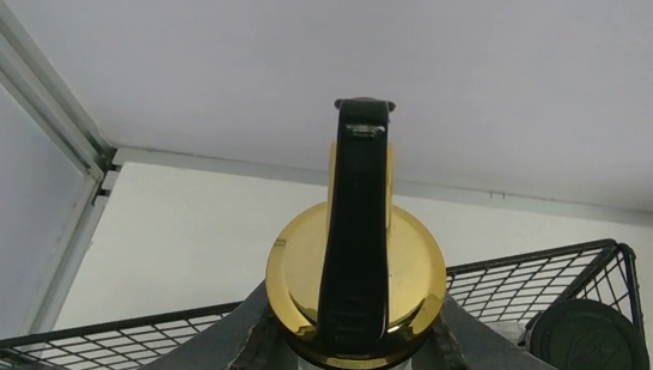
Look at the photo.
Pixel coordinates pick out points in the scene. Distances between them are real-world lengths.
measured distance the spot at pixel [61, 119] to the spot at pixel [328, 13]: 29 centimeters
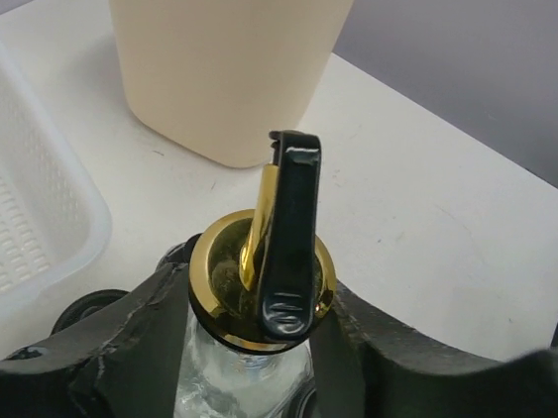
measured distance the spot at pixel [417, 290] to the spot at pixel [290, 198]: 35 centimeters
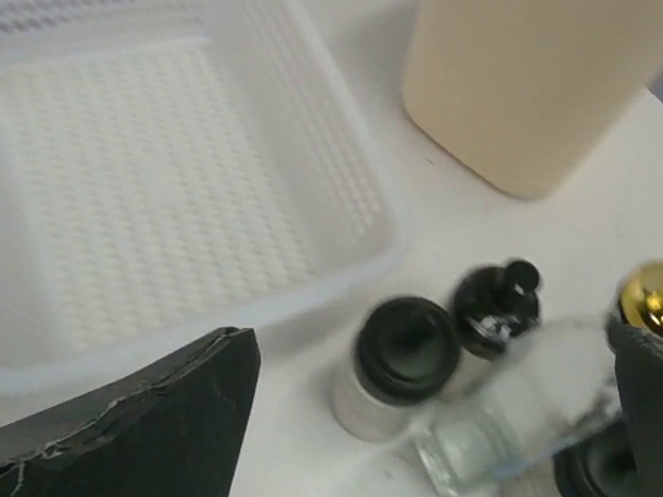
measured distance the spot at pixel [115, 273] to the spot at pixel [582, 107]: 36 centimeters
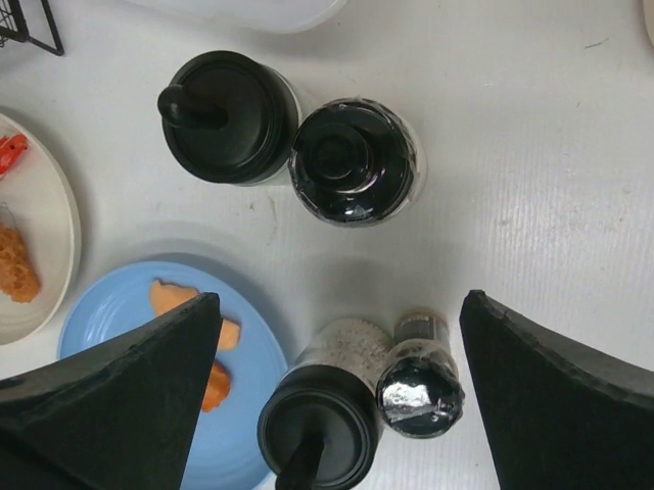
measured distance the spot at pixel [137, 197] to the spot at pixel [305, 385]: 22 centimeters
